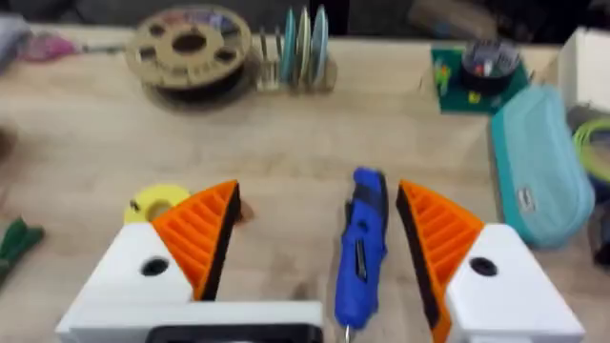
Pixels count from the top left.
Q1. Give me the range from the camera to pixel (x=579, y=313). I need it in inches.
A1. 15.9 in.

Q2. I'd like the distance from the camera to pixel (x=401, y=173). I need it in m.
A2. 0.505 m.

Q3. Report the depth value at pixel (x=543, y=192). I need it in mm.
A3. 419 mm.

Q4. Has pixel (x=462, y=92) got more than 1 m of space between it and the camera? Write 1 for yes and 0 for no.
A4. 0

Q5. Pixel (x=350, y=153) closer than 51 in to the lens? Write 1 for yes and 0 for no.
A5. 1

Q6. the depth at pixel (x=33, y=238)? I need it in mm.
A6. 447 mm.

